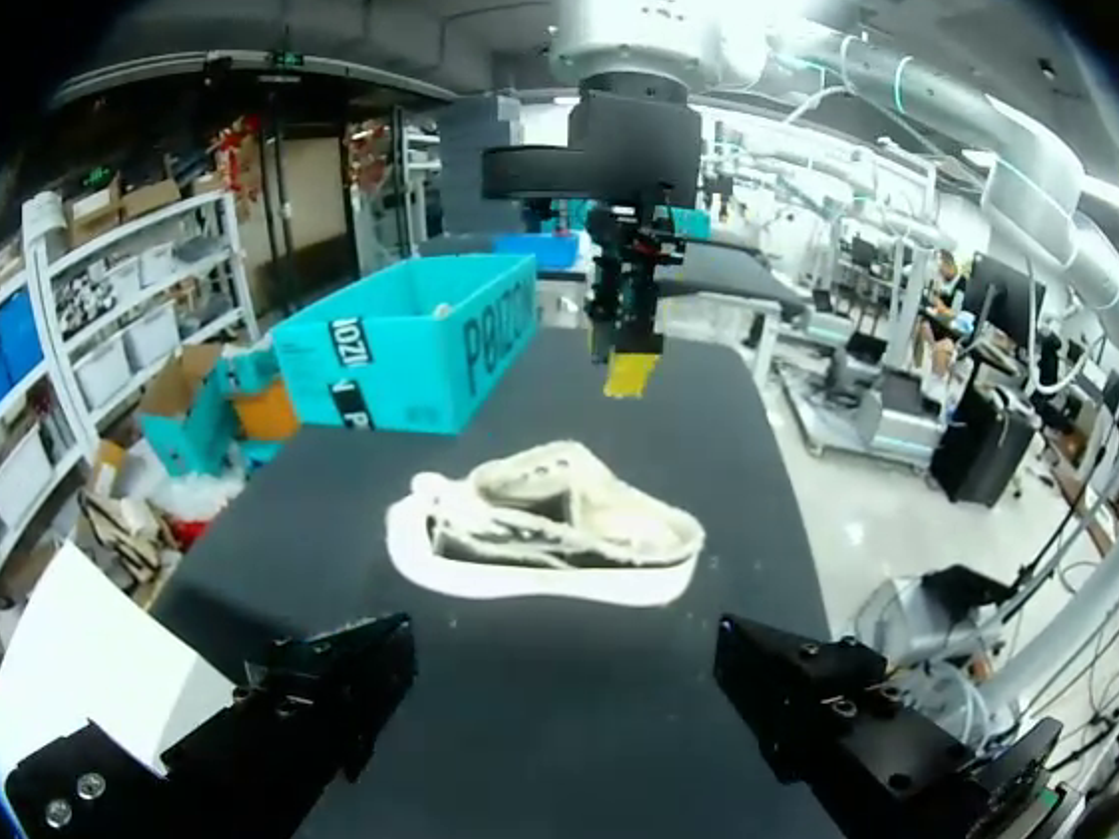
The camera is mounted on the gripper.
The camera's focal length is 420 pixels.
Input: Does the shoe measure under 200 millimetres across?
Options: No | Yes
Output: Yes
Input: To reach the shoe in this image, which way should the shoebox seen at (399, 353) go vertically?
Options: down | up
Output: down
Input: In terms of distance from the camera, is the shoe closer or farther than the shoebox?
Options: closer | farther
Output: closer
